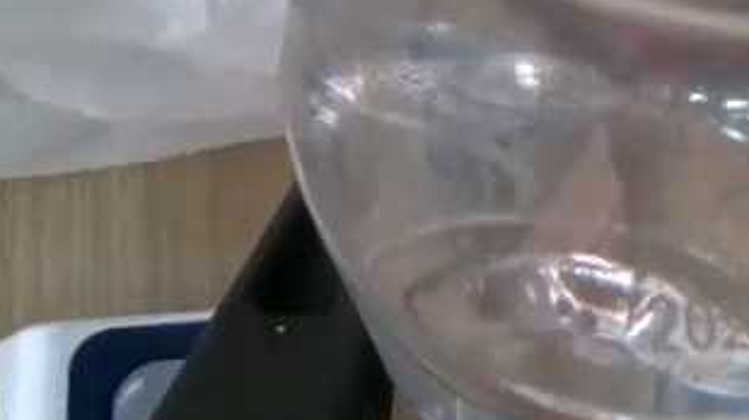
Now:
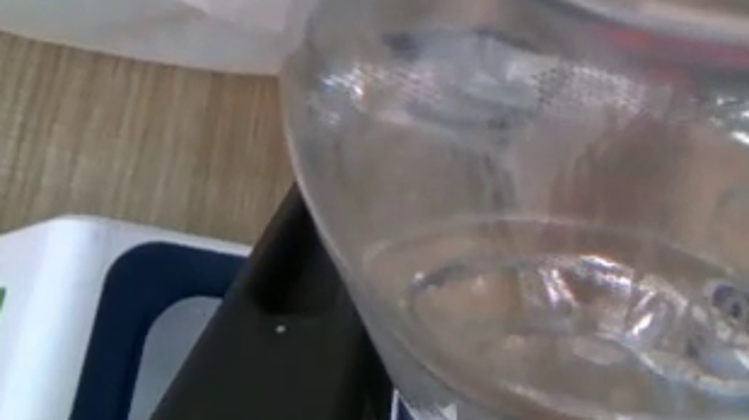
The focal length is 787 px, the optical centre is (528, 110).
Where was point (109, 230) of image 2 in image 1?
[66, 328]
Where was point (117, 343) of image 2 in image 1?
[90, 415]
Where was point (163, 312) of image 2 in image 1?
[125, 379]
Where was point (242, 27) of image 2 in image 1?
[152, 124]
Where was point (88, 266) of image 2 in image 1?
[53, 360]
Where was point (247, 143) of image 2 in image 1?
[188, 216]
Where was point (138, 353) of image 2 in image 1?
[110, 418]
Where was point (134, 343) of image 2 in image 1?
[104, 412]
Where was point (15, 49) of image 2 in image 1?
out of view
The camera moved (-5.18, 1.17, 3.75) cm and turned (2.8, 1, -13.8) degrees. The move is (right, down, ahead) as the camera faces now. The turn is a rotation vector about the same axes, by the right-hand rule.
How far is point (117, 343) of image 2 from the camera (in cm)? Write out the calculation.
In image 1: (90, 415)
Lens distortion: small
Without the rotation = (90, 415) rotated by (-2.8, -1, 13.8) degrees = (-3, 344)
Parallax in x = -3 − 117 = -120 px
Pixels from centre = -3 − 528 = -531 px
Depth = (focal length × move right − pixels from centre × move ahead) / parallax = (787 × (-5.18) − (-531) × 3.75) / (-120) = (-4076.66 − (-1991.25)) / (-120) = -2085.41 / (-120) = 17.4 cm
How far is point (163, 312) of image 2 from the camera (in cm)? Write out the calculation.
In image 1: (125, 379)
Lens distortion: small
Without the rotation = (125, 379) rotated by (-2.8, -1, 13.8) degrees = (43, 316)
Parallax in x = 43 − 163 = -120 px
Pixels from centre = 43 − 528 = -485 px
Depth = (focal length × move right − pixels from centre × move ahead) / parallax = (787 × (-5.18) − (-485) × 3.75) / (-120) = (-4076.66 − (-1818.75)) / (-120) = -2257.91 / (-120) = 18.8 cm
